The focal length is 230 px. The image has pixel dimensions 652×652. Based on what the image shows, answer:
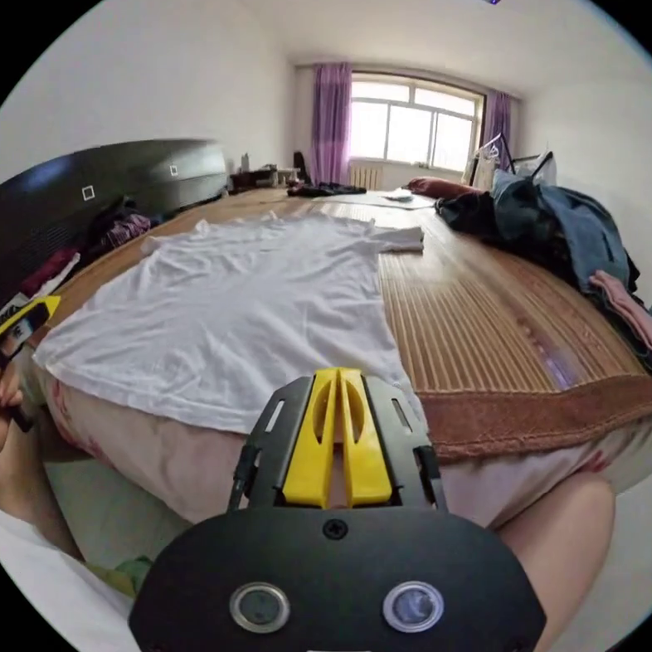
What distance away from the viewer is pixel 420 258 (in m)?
0.59

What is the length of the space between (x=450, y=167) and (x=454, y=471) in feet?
17.44

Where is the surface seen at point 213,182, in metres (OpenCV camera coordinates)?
(-1.232, -1.564, 2.124)

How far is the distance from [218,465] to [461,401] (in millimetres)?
287

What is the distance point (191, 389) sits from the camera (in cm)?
25.0

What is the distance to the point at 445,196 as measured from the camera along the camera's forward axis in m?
1.47

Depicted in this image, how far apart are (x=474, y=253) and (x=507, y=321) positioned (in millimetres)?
372

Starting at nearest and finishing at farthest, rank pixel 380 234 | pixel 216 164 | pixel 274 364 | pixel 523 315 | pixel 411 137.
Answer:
1. pixel 274 364
2. pixel 523 315
3. pixel 380 234
4. pixel 216 164
5. pixel 411 137

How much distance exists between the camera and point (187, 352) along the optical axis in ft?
0.94

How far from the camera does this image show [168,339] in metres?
0.30

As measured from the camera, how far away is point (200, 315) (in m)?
0.34

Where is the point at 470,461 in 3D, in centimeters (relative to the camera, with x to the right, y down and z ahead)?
(14.5, 13.5, 18.2)

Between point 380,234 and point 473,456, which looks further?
point 380,234

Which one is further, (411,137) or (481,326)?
(411,137)

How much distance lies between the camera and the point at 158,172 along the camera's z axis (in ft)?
4.65

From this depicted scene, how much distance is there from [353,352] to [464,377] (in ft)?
0.49

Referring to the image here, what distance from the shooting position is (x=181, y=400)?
0.24 m

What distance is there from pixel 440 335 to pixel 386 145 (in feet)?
16.40

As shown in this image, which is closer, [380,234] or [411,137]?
[380,234]

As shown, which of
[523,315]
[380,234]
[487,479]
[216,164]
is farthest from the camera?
[216,164]

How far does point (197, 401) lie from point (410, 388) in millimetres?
246

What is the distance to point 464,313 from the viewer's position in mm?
376

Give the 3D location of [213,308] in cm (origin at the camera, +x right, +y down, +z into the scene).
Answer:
(-18.5, -3.1, 36.0)
